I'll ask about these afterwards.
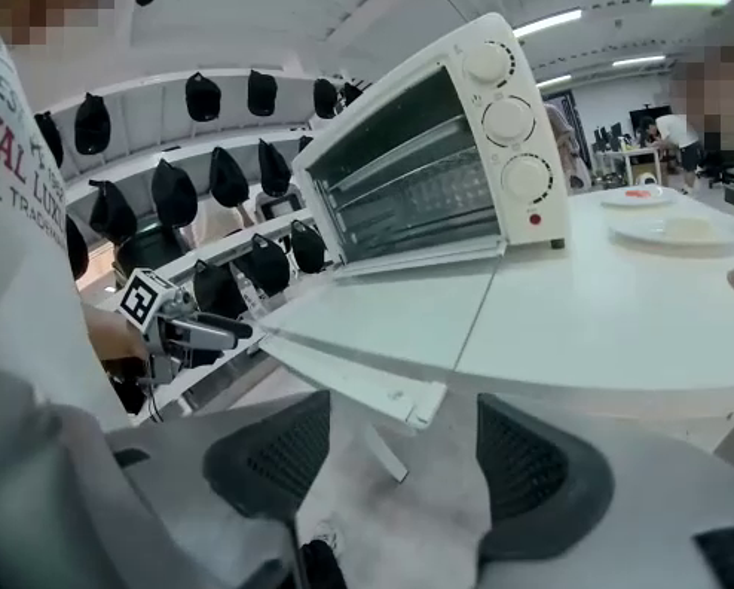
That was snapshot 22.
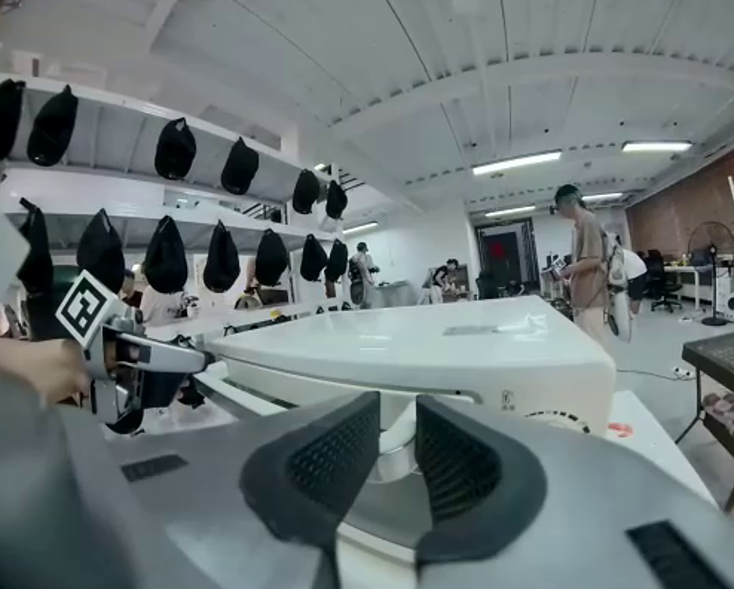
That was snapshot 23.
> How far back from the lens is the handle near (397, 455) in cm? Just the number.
9.7
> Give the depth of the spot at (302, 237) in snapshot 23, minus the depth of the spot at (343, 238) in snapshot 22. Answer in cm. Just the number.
77.5
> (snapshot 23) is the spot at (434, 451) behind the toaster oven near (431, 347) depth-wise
nope
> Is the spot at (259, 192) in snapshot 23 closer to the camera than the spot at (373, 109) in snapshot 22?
nope
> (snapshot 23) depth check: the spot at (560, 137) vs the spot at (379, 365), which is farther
spot at (560, 137)
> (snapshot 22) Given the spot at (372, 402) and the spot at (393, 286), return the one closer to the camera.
spot at (372, 402)
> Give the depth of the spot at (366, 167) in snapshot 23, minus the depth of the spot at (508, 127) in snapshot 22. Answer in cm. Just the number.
264.4
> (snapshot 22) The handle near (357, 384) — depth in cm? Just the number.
17.4
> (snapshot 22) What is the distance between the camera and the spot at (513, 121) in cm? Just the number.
14.7
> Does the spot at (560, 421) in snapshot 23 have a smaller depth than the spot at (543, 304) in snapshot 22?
yep
